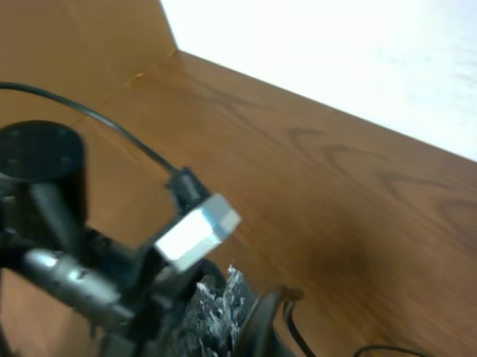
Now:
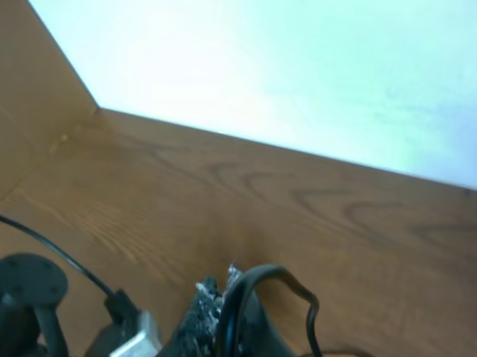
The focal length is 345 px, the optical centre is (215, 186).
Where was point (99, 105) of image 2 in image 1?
[179, 47]
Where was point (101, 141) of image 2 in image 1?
[176, 84]
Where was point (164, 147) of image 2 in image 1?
[242, 101]
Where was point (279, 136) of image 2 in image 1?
[375, 111]
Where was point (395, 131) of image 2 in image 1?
out of view
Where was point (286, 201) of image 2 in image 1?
[370, 181]
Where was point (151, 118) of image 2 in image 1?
[232, 69]
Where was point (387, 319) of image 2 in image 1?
[470, 330]
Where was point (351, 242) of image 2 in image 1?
[440, 240]
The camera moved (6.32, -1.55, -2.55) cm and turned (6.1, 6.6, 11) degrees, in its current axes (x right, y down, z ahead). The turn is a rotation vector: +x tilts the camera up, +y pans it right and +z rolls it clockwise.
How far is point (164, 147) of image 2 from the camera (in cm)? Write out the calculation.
In image 1: (242, 101)
Lens distortion: small
Corrected for the turn = (242, 101) rotated by (-6.1, -6.6, -11) degrees = (189, 139)
Shift in x = 189 − 164 = 25 px
Pixels from centre = 189 − 215 = -26 px
Depth = (focal length × move right − pixels from centre × move ahead) ÷ shift = (345 × 6.32 − (-26) × (-2.55)) ÷ 25 = (2180.4 − 66.3) ÷ 25 = 2114.1 ÷ 25 = 84.6 cm
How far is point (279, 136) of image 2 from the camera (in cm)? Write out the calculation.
In image 1: (375, 111)
Lens distortion: small
Corrected for the turn = (375, 111) rotated by (-6.1, -6.6, -11) degrees = (314, 127)
Shift in x = 314 − 279 = 35 px
Pixels from centre = 314 − 215 = 99 px
Depth = (focal length × move right − pixels from centre × move ahead) ÷ shift = (345 × 6.32 − 99 × (-2.55)) ÷ 35 = (2180.4 − (-252.45)) ÷ 35 = 2432.85 ÷ 35 = 69.5 cm
